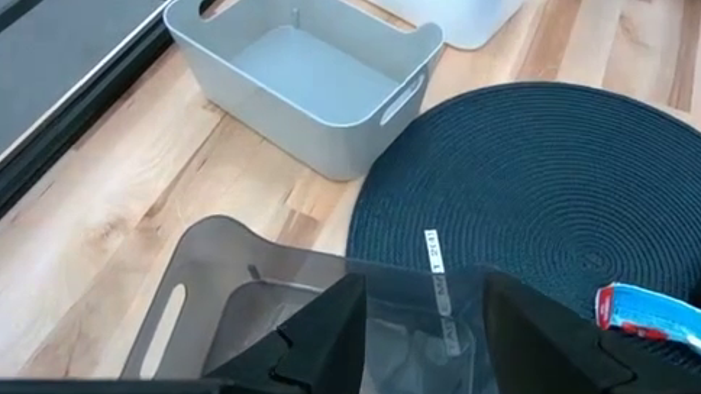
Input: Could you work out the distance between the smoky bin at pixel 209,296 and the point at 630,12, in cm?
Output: Just about 53.0cm.
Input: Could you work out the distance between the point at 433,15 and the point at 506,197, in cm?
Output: Just about 20.4cm.
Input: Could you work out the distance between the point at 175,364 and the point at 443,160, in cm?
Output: Just about 25.7cm.
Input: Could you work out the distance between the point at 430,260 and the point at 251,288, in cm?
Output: Just about 13.4cm.
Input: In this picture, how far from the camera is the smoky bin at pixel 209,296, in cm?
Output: Roughly 34.1cm from the viewpoint.
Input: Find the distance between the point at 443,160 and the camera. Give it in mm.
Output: The point at 443,160 sits about 401mm away.
